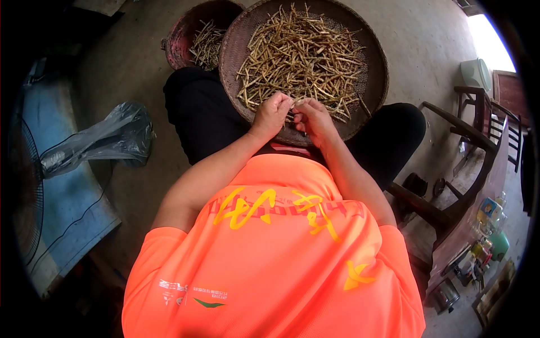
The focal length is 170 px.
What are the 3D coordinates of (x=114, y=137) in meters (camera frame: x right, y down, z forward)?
(-0.849, -0.188, 0.624)

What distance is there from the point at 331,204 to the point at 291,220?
0.230ft

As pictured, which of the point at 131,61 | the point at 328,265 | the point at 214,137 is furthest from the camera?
the point at 131,61

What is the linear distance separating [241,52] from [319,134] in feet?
1.087

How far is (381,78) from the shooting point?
1.242ft

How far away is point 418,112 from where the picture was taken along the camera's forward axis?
287 mm

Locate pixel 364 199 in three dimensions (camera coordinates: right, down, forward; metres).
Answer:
(0.186, 0.055, 0.306)

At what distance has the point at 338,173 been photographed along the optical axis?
347mm

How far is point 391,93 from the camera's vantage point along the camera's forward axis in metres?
0.664

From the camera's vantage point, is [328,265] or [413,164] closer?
[328,265]

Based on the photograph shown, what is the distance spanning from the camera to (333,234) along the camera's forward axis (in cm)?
19.4

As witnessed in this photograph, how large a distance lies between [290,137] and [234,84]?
8.57 inches

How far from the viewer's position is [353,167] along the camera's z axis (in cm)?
32.9

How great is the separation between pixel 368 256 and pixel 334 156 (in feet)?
0.728

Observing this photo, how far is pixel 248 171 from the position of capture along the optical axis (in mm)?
347

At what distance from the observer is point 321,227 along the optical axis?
0.202m

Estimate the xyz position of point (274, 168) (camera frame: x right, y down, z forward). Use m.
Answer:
(0.005, -0.007, 0.340)

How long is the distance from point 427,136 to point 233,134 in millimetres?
1084

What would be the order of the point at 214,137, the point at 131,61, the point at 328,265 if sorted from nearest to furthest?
the point at 328,265, the point at 214,137, the point at 131,61

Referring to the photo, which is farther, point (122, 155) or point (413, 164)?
point (413, 164)

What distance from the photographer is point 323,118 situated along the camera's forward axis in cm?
34.7

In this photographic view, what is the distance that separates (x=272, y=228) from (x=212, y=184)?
16.9cm
